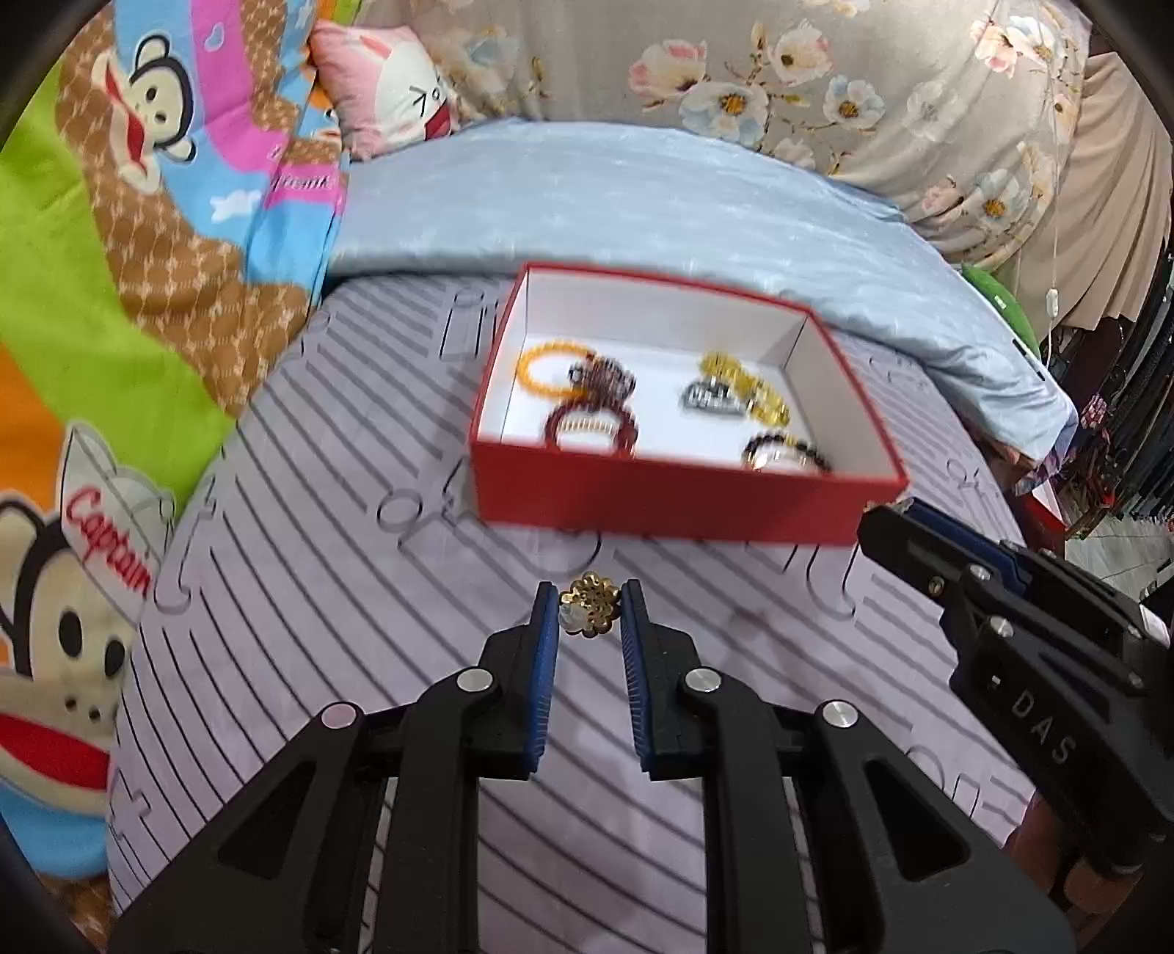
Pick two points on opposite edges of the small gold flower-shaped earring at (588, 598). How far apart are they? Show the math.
Real size ≈ 2.0 cm
Endpoints: (586, 637), (591, 572)
Apparent size = √((591 − 586)² + (637 − 572)²) = 65 px
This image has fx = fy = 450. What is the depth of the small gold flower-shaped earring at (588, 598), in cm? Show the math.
Distance from the camera = focal length × real size / apparent size = 450 × 2.0 / 65 = 13.8 cm
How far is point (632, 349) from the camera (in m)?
0.349
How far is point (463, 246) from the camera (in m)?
0.380
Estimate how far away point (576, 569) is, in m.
0.226
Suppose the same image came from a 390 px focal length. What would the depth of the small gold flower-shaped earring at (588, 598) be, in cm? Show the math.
Distance from the camera = focal length × real size / apparent size = 390 × 2.0 / 65 = 12.0 cm
